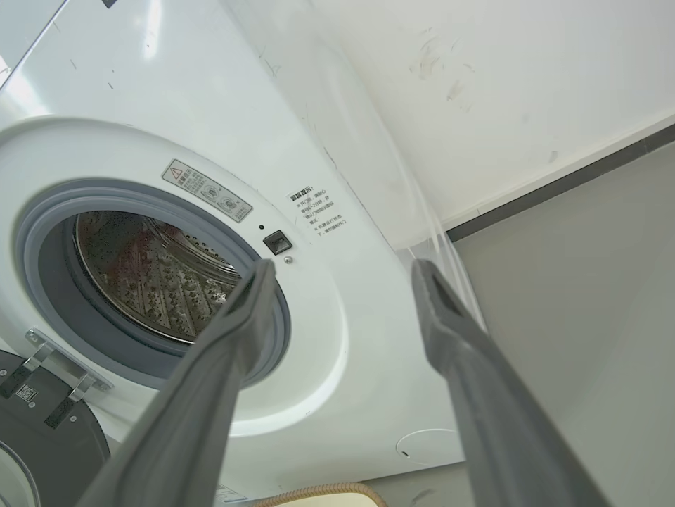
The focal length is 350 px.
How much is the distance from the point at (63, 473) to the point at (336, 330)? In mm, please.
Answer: about 438 mm
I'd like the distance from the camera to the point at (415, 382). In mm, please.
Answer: about 425 mm
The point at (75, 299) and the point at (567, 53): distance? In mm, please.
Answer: about 1017 mm
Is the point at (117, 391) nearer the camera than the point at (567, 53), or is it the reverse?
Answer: the point at (117, 391)
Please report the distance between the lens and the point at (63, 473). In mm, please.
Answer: about 462 mm
